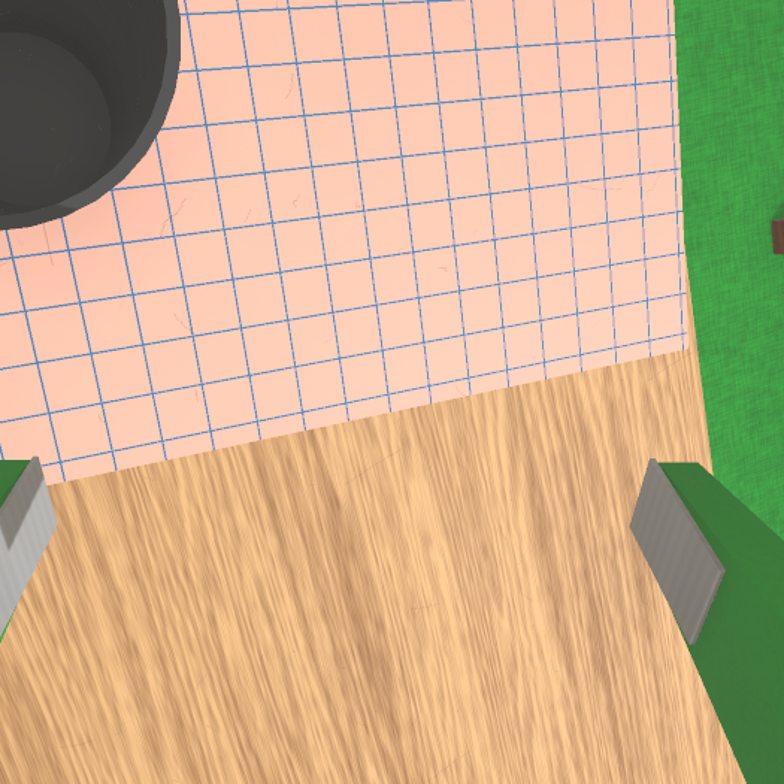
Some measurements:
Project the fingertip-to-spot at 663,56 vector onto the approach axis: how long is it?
235 mm

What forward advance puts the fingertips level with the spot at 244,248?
152 mm

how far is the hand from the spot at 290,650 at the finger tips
187 mm

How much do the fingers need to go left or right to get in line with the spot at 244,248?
left 36 mm

